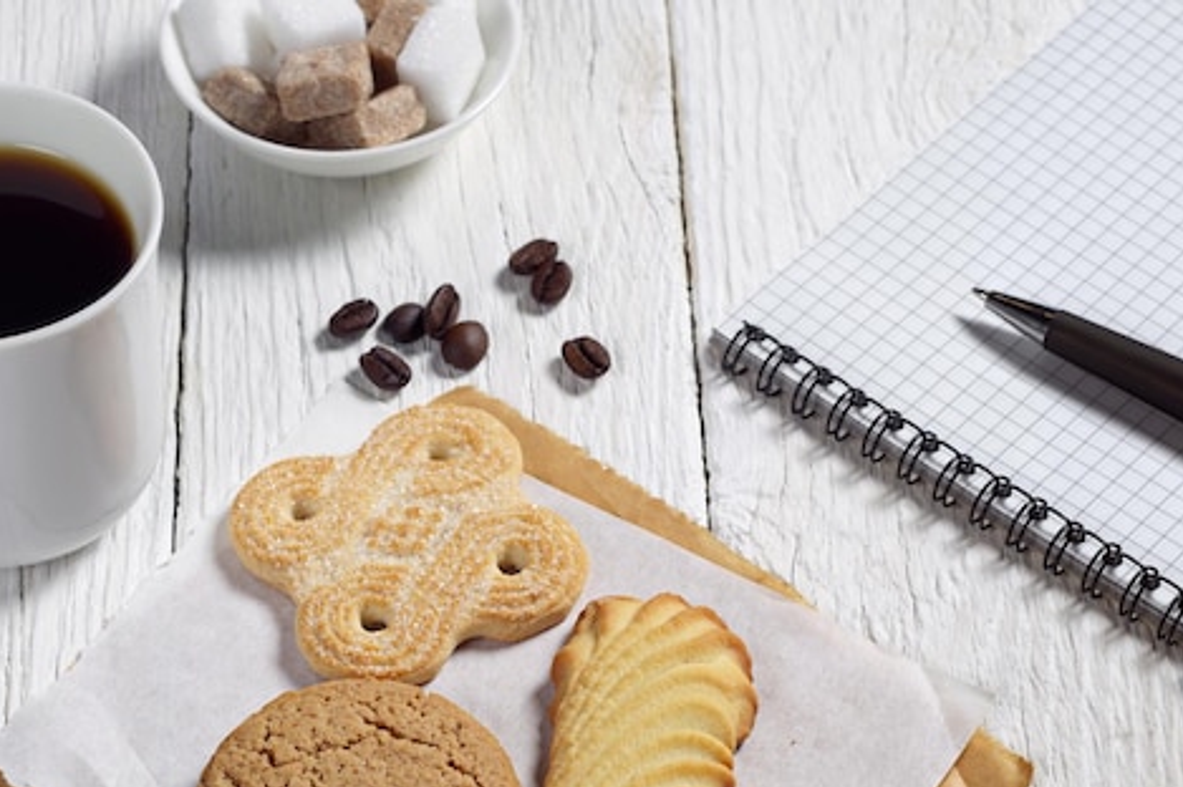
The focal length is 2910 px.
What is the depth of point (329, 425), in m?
0.673
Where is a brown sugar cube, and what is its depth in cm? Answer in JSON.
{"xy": [372, 122], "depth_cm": 69.3}
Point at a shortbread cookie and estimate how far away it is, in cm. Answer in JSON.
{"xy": [639, 780], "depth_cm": 59.5}
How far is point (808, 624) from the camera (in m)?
0.635
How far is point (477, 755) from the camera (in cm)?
59.6
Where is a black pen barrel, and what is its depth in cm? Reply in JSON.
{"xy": [1136, 369], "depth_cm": 67.0}
